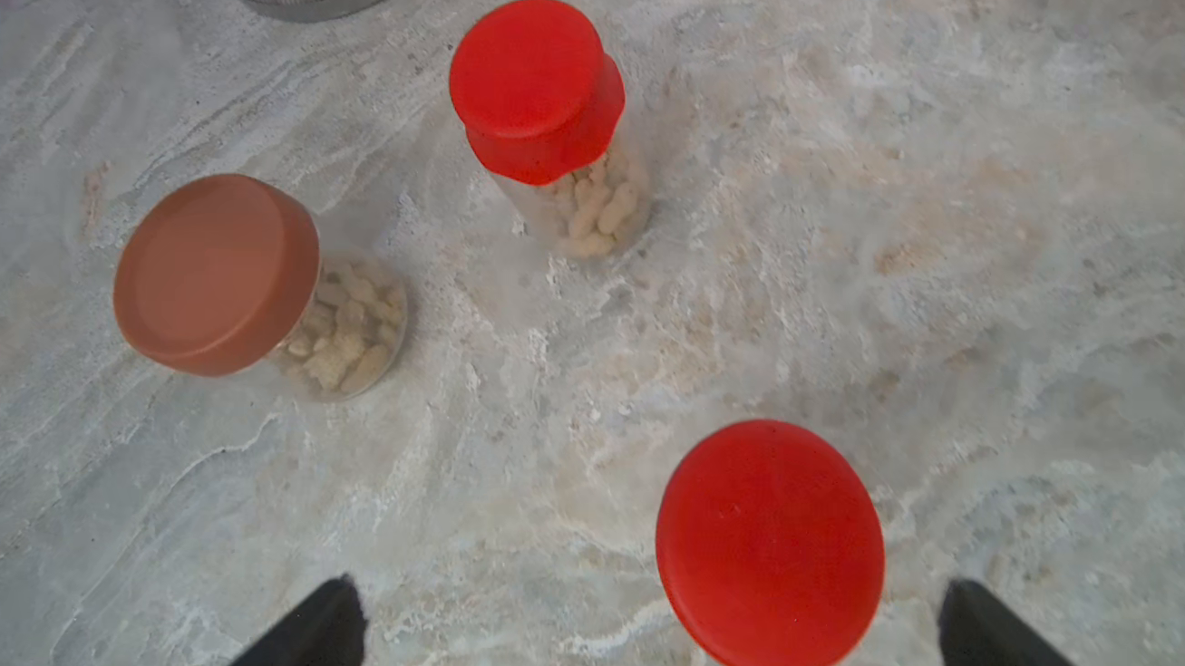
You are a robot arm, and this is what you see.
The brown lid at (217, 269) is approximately 8.5 cm in width.
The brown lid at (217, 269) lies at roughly 26.2 cm from the camera.
